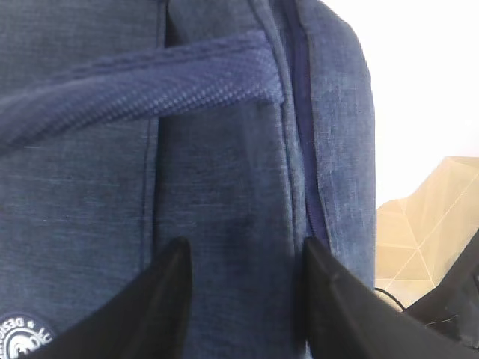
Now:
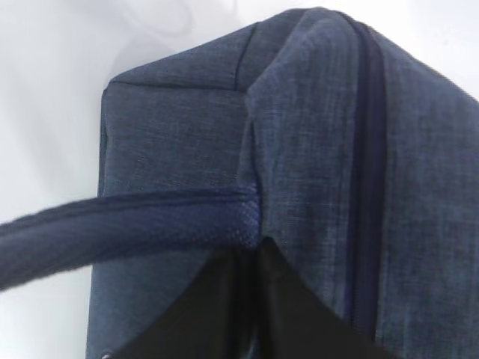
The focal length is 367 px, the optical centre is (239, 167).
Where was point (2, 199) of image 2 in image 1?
out of view
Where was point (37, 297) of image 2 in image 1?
out of view
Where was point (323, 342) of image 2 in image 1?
on the gripper
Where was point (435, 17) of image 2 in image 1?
out of view
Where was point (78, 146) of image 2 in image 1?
out of view
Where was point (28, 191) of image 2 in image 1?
out of view
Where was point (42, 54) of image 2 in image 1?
out of view
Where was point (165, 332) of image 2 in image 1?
on the gripper
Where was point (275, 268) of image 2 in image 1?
on the gripper
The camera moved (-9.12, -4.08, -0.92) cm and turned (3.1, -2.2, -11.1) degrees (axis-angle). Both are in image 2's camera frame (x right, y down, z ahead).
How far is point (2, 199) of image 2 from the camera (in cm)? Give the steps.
Match in image 1: out of view, so can't triangulate
Depth by eye ≈ 21.4 cm
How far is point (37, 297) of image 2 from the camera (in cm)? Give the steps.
Match in image 1: out of view, so can't triangulate
Depth by eye ≈ 23.0 cm
